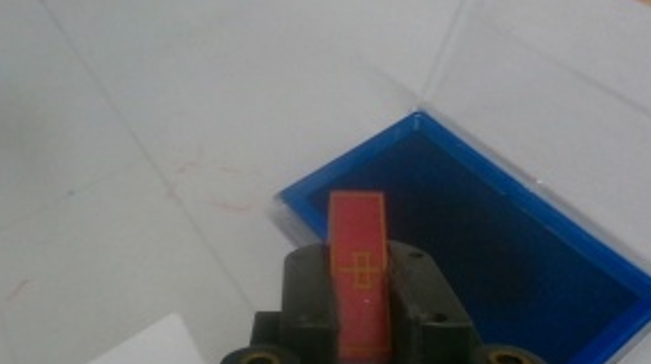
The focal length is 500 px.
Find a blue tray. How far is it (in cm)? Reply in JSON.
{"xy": [558, 296], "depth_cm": 18.1}
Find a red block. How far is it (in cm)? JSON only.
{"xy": [358, 227], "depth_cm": 10.2}
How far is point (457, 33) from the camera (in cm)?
29.8
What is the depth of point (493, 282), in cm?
18.6
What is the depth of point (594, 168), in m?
0.232
